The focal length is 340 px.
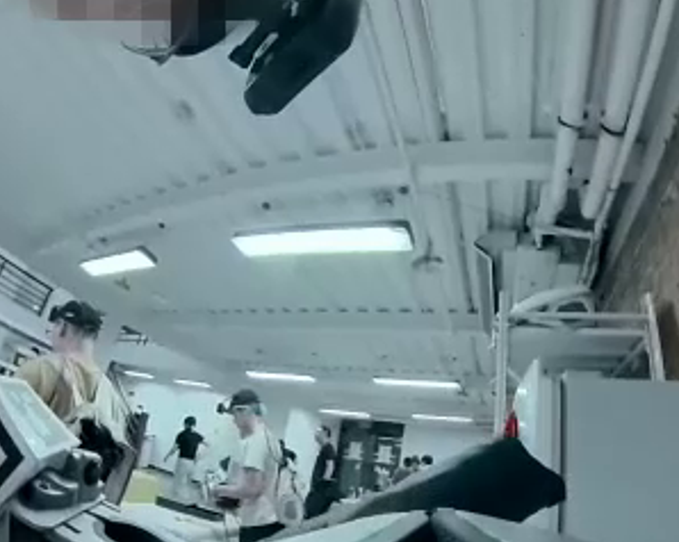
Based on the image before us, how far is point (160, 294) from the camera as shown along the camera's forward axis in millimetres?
4357

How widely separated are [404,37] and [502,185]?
988mm

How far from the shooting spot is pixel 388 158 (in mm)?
1860

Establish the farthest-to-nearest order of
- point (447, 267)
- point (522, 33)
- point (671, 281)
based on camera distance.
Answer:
point (447, 267), point (522, 33), point (671, 281)

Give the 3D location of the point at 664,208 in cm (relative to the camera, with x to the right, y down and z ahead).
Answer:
(125.4, -32.3, 99.9)

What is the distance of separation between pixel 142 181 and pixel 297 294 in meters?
1.775

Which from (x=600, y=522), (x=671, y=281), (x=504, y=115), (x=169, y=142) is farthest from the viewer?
(x=169, y=142)

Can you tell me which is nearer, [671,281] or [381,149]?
[671,281]

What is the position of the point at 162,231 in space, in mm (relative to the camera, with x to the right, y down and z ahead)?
(-1586, -385, 3140)

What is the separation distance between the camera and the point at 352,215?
2.469 metres

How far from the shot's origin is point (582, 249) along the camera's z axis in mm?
1682

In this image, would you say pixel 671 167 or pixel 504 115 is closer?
pixel 671 167

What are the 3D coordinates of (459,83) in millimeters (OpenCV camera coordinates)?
(514, -913, 1513)

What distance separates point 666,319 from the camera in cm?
92.5

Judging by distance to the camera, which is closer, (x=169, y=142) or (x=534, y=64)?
(x=534, y=64)

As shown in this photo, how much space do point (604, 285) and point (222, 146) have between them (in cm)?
254.3

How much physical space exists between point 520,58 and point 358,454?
164.00 inches

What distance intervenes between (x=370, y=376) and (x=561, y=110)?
3243 mm

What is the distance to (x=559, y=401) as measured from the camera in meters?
0.491

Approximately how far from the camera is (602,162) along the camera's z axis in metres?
1.121

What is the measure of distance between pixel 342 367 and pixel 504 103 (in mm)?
3204

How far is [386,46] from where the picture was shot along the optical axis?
1463 mm

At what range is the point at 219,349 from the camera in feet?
14.948
